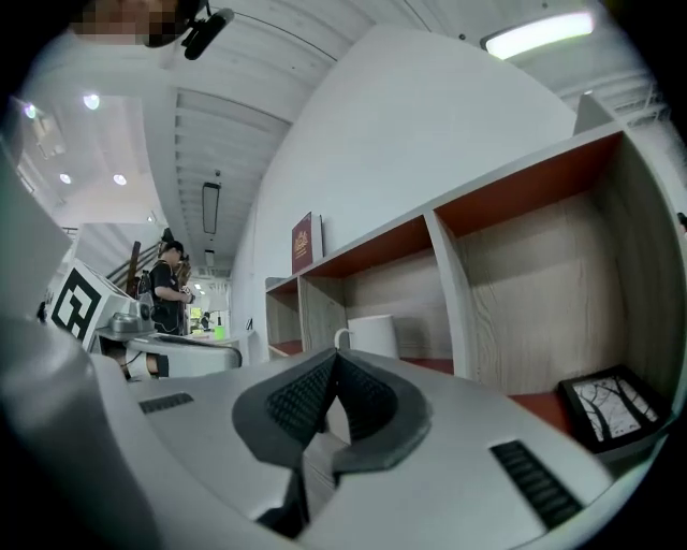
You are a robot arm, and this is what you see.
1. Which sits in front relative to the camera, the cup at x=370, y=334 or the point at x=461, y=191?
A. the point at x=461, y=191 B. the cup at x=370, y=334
A.
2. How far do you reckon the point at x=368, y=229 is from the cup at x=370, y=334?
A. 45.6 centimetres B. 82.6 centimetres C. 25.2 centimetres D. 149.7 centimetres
C.
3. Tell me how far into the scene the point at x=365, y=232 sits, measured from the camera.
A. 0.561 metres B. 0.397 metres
B.
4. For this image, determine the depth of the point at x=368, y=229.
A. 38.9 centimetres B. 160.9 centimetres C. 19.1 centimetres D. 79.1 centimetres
A.
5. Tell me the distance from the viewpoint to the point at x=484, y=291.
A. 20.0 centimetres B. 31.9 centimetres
A.
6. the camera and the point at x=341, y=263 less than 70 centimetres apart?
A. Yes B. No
A.
